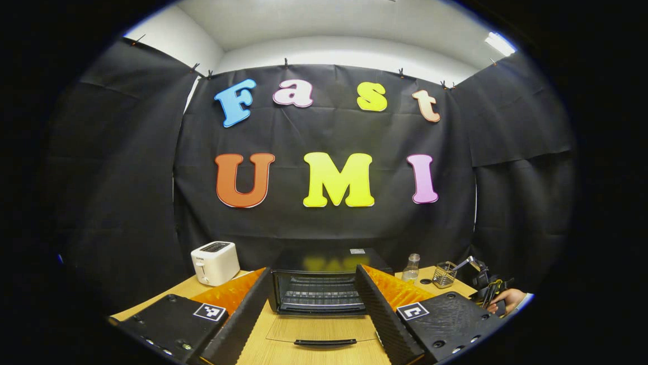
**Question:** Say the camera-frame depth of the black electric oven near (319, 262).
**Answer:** 0.449 metres

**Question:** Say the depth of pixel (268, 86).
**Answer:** 0.835 metres

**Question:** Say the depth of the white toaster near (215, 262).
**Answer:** 0.464 metres

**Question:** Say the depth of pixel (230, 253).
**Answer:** 0.583 metres

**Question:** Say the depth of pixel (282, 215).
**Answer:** 0.768 metres

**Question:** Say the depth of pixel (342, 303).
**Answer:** 0.409 metres

